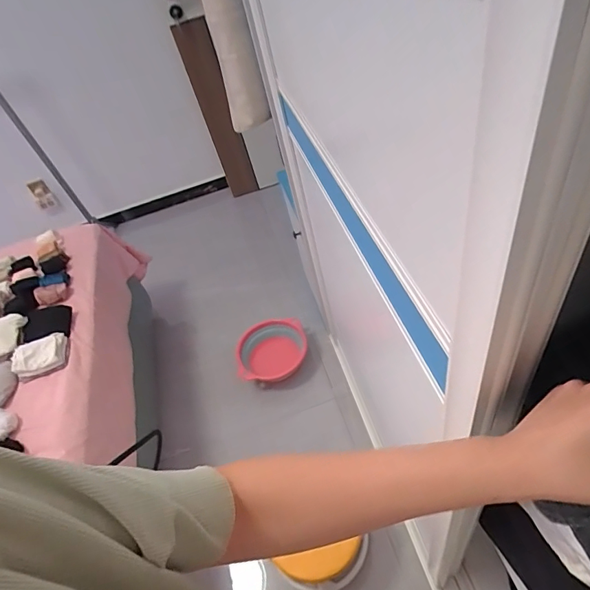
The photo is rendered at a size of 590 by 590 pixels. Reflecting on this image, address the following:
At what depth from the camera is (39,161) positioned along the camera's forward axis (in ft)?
7.70

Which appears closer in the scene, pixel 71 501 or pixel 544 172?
pixel 544 172

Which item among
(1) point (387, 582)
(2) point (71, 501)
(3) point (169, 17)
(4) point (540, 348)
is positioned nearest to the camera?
(2) point (71, 501)

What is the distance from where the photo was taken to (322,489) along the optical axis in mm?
312

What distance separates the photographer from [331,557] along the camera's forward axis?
1.02m

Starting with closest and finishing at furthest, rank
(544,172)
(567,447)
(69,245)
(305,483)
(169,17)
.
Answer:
1. (544,172)
2. (567,447)
3. (305,483)
4. (69,245)
5. (169,17)

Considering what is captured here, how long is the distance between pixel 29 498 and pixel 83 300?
1.31 metres

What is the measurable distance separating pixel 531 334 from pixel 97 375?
1.46 meters

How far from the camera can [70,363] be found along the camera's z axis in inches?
47.36

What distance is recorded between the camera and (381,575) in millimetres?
1150

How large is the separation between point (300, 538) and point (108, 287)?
1.50 meters

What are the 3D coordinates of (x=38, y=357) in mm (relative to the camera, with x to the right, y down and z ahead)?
(-695, 171, 1157)

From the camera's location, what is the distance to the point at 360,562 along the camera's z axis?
3.786 feet

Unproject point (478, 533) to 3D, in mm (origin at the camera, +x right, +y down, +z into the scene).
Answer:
(452, 585, 1048)

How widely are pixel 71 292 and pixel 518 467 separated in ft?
4.66

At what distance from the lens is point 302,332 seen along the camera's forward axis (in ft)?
5.56

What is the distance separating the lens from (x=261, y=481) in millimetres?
319

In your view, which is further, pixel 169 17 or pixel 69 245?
pixel 169 17

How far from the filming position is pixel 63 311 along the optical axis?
1.31m

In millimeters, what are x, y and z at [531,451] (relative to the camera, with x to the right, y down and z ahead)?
(153, 101, 276)

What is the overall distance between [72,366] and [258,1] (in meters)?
1.02

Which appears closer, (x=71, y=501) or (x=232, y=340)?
(x=71, y=501)

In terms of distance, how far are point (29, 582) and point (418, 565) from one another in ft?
3.87
